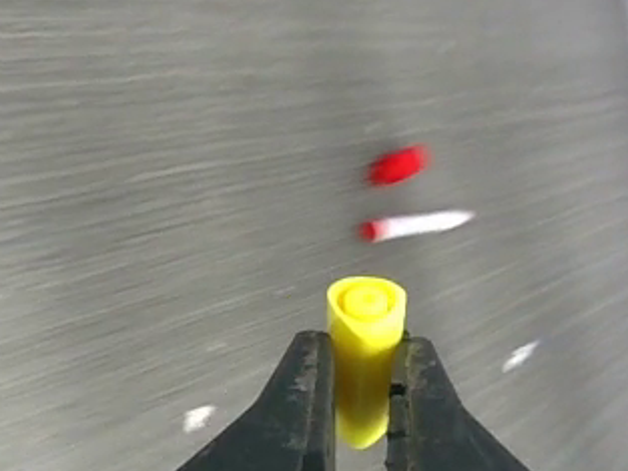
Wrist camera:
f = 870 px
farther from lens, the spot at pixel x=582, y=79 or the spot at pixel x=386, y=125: The spot at pixel x=582, y=79.
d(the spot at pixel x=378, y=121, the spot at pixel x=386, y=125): 0.3 inches.
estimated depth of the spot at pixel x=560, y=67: 23.0 inches.
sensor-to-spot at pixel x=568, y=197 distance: 22.2 inches.
